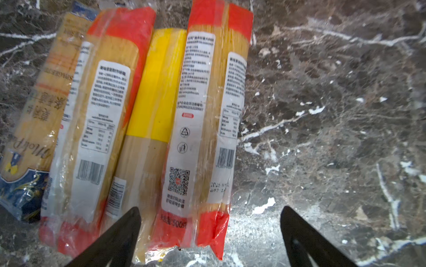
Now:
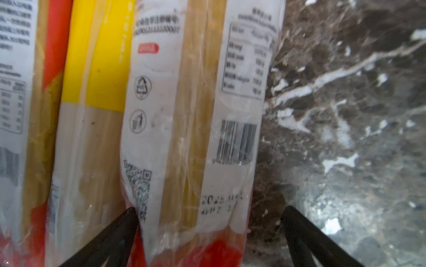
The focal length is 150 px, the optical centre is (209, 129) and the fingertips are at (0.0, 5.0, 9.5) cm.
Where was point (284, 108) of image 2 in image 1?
[247, 142]
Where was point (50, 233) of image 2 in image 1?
[110, 215]
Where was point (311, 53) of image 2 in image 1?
[258, 117]
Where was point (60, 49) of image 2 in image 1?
[130, 109]
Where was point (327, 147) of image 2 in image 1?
[267, 161]
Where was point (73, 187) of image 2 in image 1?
[141, 182]
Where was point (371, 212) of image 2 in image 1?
[287, 192]
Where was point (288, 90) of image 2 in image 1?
[248, 133]
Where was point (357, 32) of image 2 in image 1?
[276, 110]
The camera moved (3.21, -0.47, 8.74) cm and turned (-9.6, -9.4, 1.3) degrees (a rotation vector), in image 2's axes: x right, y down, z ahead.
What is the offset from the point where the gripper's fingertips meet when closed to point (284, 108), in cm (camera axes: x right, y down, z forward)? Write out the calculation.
Same point in image 1: (247, 142)
Lens distortion: small
With the camera's turn undone = (247, 142) rotated by (9.6, 9.4, -1.3) degrees = (275, 116)
Shift in x = 275 - 284 = -9 px, too small to triangulate
Depth ≈ 9.6 cm
Right of the camera = (x - centre x) · depth / focal length = (284 - 209) · 9.6 / 150 = 4.8 cm
Down from the camera = (y - centre y) · depth / focal length = (108 - 129) · 9.6 / 150 = -1.3 cm
From the fingertips = (right, down, depth) - fingertips = (4.8, -1.3, 9.6) - (0.0, 5.0, 9.5) = (4.8, -6.3, 0.1) cm
Would the fingertips close on that exact spot? no
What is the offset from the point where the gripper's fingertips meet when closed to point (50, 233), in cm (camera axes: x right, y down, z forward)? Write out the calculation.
Same point in image 1: (110, 215)
Lens distortion: small
With the camera's turn undone = (110, 215) rotated by (9.6, 9.4, -1.3) degrees = (149, 180)
Shift in x = 149 - 50 = 99 px
Pixels from centre = 149 - 209 = -60 px
Depth = (focal length · move right - pixels from centre · move ahead) / shift = (150 · 3.21 - (-60) · 8.74) / 99 = (481.5 - (-524.4)) / 99 = 1005.9 / 99 = 10.2 cm
Right of the camera ≈ -10.9 cm
Down from the camera ≈ 6.6 cm
From the fingertips = (right, down, depth) - fingertips = (-10.9, 6.6, 10.2) - (0.0, 5.0, 9.5) = (-10.9, 1.6, 0.7) cm
Would the fingertips close on that exact spot? no
